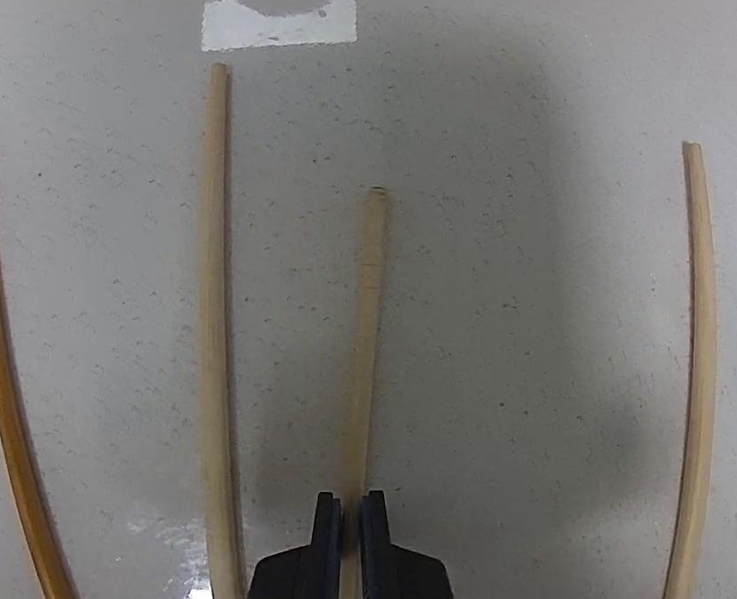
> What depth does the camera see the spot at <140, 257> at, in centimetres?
I'd estimate 13.1 cm.
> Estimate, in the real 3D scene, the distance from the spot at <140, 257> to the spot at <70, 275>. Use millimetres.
My estimate is 21 mm.
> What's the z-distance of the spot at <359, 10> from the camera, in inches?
It's roughly 5.7 in from the lens.
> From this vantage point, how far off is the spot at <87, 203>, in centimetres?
It's roughly 13.4 cm from the lens.
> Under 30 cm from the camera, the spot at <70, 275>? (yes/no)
yes
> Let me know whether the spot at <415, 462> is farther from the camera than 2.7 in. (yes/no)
yes
